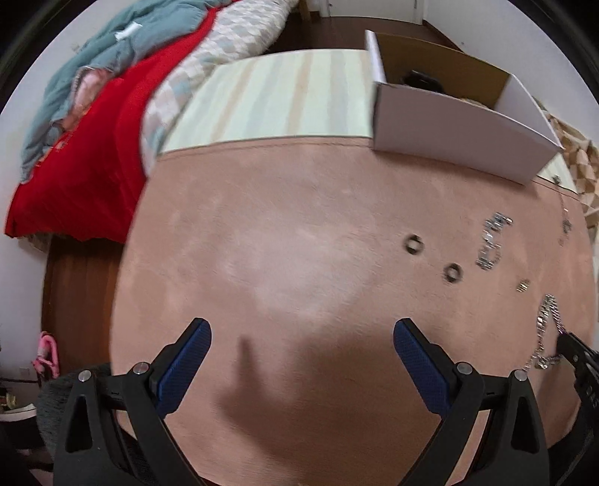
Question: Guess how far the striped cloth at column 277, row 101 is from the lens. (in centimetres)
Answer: 21 cm

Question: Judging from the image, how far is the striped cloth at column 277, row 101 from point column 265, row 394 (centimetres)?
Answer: 28 cm

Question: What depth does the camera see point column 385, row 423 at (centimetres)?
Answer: 12 cm

